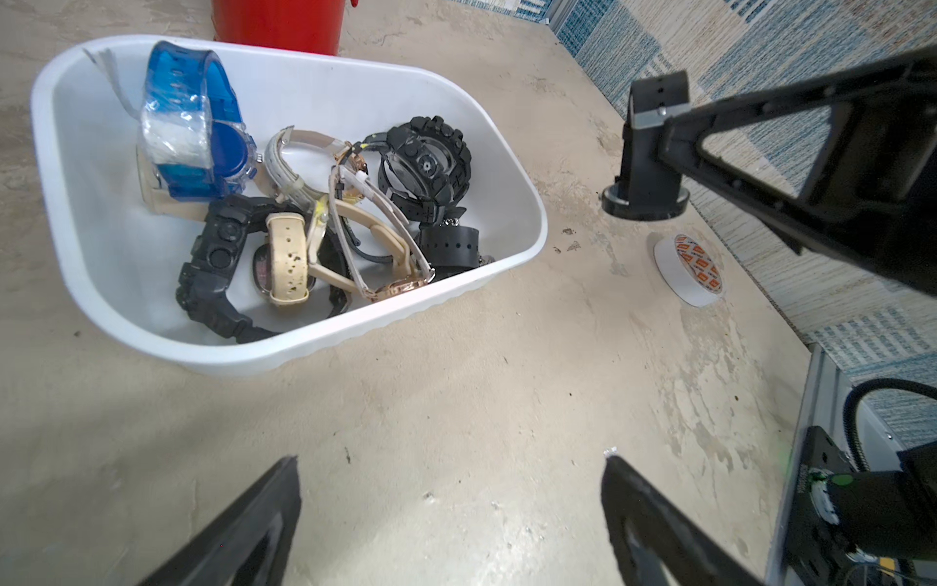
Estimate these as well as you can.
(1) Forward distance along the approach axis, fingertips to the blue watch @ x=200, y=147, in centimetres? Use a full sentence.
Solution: Measured along the approach axis, the fingertips are short of the blue watch @ x=200, y=147 by 8.3 cm.
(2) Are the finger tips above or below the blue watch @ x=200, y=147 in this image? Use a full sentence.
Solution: In the image, the finger tips are below the blue watch @ x=200, y=147.
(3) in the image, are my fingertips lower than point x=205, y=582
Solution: No.
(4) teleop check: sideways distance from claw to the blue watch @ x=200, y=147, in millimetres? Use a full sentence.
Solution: The side offset from the fingertips to the blue watch @ x=200, y=147 works out to 104 mm to the left.
